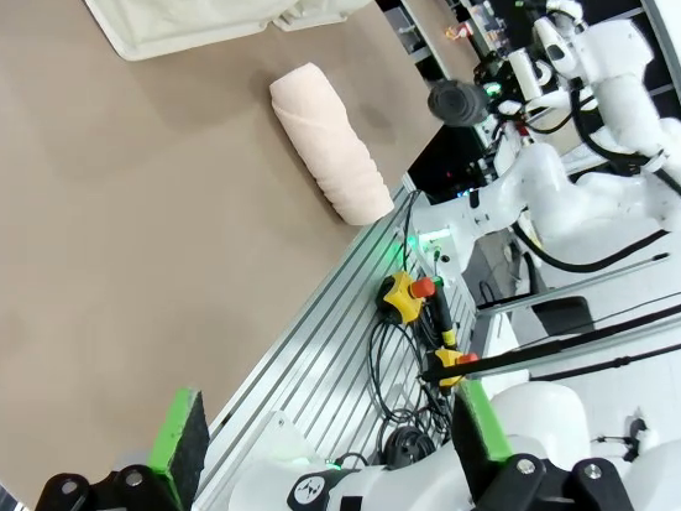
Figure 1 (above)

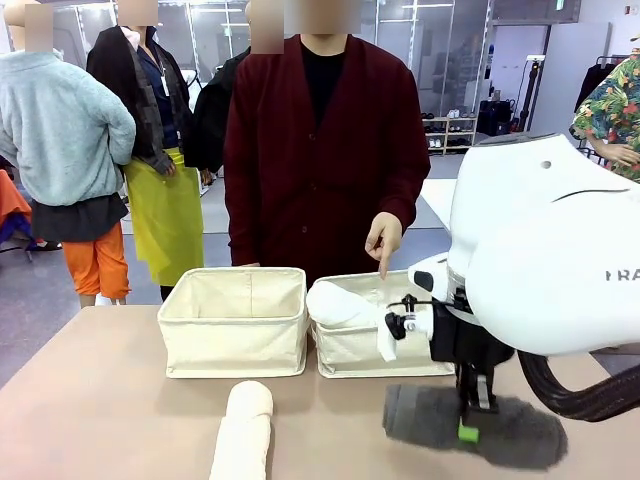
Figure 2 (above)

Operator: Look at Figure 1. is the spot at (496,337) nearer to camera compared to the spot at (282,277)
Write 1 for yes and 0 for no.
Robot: 0
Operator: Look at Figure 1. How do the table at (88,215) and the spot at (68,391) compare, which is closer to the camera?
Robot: Looks like the spot at (68,391).
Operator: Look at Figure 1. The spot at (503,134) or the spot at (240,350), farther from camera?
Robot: The spot at (503,134) is the more distant one.
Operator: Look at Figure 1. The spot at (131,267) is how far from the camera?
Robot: 33.2 cm.
